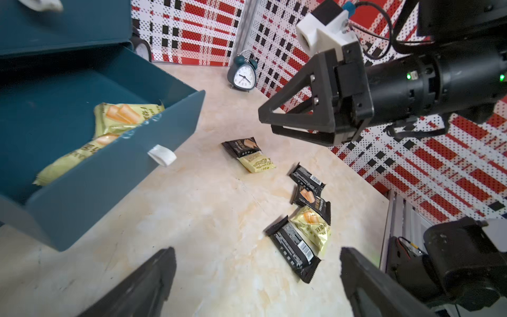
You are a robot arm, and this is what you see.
the black packet at (303, 261) in-plane fingertip correction (centimeters): 7.2 to the right, 16.6 down
the drawer at (55, 86) in-plane fingertip correction (centimeters): 23.8 to the left, 6.2 up
claw tip to the small pale yellow packet at (256, 161) distance (centimeters): 26.2
gripper advance to level with the drawer at (55, 86) (centimeters): 16.1
